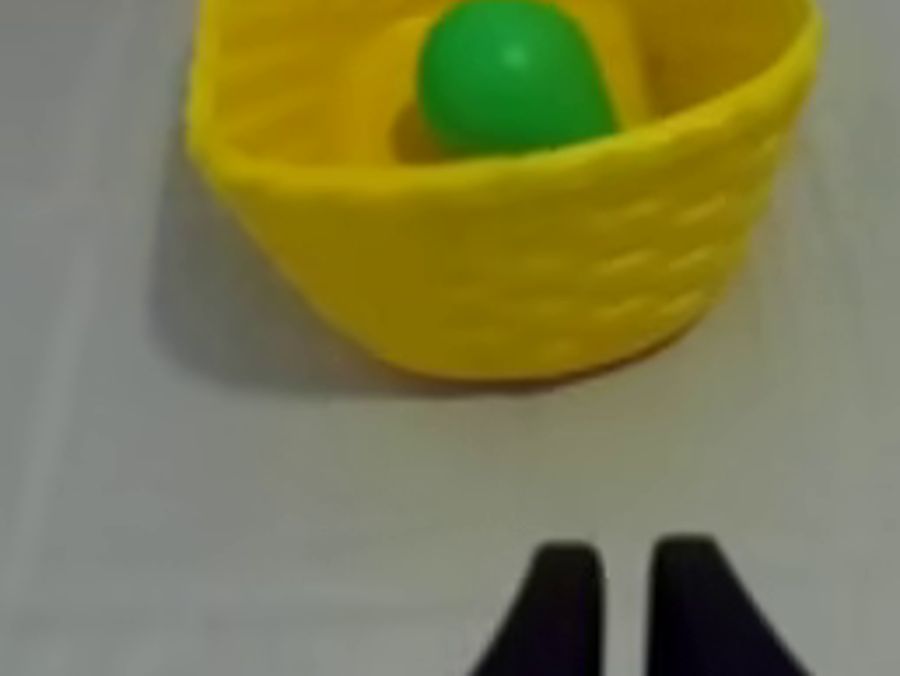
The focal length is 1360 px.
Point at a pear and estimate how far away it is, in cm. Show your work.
Location: (509, 71)
Endpoints: (418, 83), (596, 63)
Apparent size = sqrt((596 - 418)^2 + (83 - 63)^2) = 179 px
Actual size ≈ 6.5 cm
Depth = focal length * actual size / apparent size = 1360 * 6.5 / 179 = 49.4 cm
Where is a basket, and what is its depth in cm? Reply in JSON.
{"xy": [516, 260], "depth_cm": 40.2}
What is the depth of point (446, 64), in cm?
48.3
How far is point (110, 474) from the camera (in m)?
0.471
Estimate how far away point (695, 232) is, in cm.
41.8
